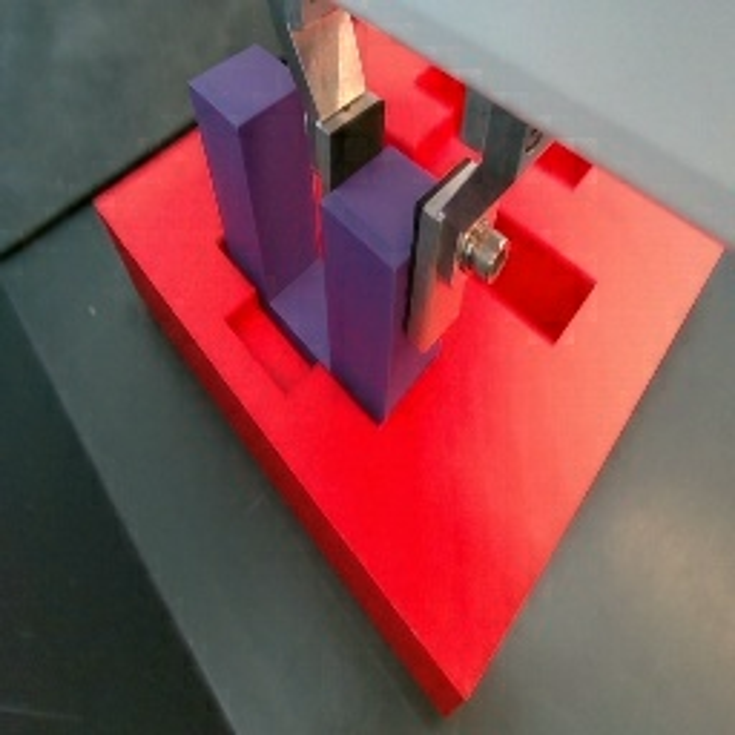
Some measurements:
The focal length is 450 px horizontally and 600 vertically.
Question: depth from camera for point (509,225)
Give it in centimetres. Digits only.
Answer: 20.9

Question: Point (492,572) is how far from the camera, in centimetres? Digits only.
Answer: 13.9

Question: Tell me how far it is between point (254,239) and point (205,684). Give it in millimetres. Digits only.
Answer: 133

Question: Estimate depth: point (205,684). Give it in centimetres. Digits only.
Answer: 17.5

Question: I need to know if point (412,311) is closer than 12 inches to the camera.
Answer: yes

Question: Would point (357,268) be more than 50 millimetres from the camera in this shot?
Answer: yes

